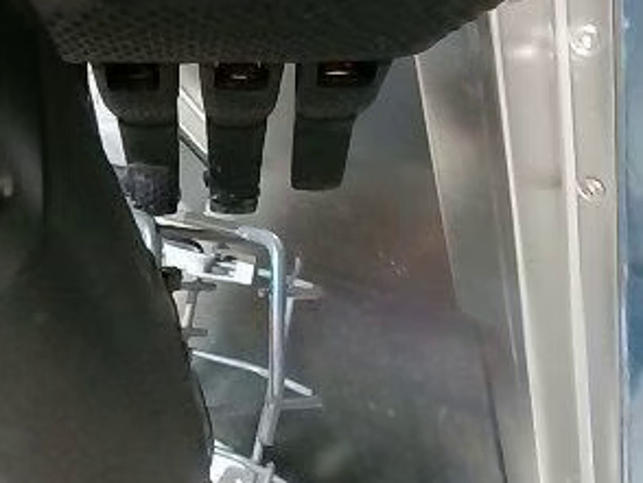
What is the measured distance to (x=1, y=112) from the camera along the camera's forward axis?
49 mm

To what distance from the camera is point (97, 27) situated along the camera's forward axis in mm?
67

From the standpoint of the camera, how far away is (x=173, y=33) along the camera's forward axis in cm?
7.0

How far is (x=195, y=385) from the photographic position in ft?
0.325

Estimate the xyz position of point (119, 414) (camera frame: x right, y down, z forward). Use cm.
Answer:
(-2.5, 2.1, 7.8)

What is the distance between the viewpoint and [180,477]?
9.9 cm

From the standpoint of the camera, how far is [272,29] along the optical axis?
0.072 m

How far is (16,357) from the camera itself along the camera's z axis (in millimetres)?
60

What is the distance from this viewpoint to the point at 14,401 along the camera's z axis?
0.212 feet

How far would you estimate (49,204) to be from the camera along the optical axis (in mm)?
55

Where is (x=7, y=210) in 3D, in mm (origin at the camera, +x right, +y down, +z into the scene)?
(-25, -3, 51)
